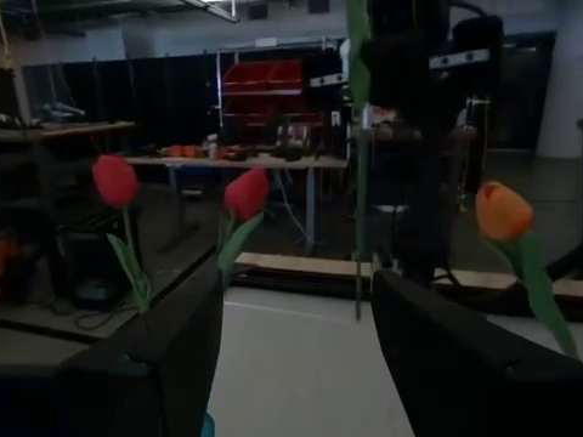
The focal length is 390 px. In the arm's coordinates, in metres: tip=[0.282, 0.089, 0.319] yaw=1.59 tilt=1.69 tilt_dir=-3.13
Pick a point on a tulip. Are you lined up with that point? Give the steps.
Tulip: pixel (115, 181)
Where the gripper would land if lowered straight down: below the picture
Gap right in the picture: about -0.146 m
Gap up in the picture: about 0.248 m
Picture right, in the arm's axes = (cos(yaw), sin(yaw)) = (cos(1.59), sin(1.59)) = (-0.019, 1.000)
Picture up, in the arm's axes = (-sin(yaw), cos(yaw)) = (-1.000, -0.019)
Move = gap right * picture right + gap up * picture up = -0.146 * (-0.019, 1.000) + 0.248 * (-1.000, -0.019) = (-0.245, -0.151) m
Goal = tip + move = (0.282, 0.089) + (-0.245, -0.151) = (0.037, -0.062) m
Length of the move = sqrt((-0.245)^2 + (-0.151)^2) = 0.288 m
Lined up (within 0.02 m)? 0.288 >= 0.02, so no
